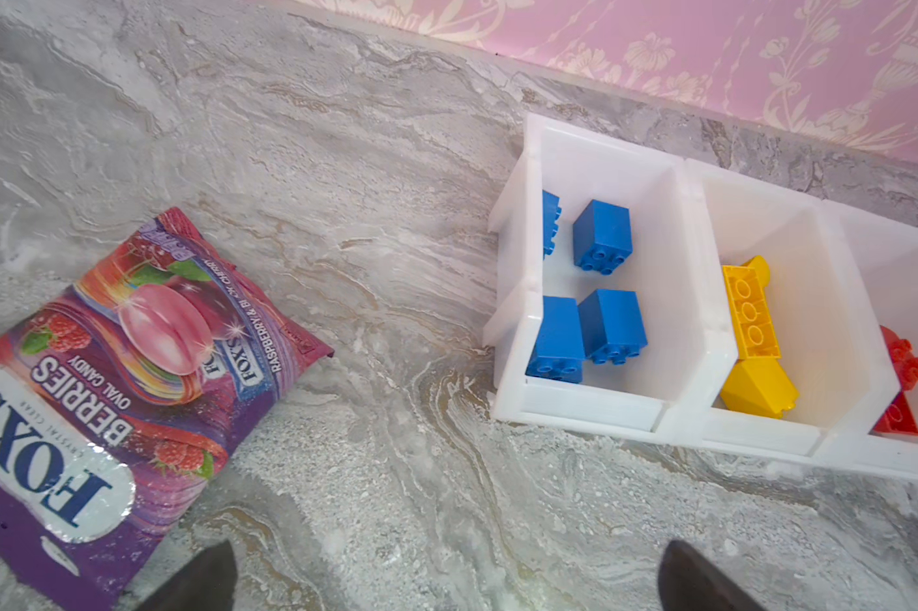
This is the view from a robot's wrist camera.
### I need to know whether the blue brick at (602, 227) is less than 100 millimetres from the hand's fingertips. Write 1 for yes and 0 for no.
0

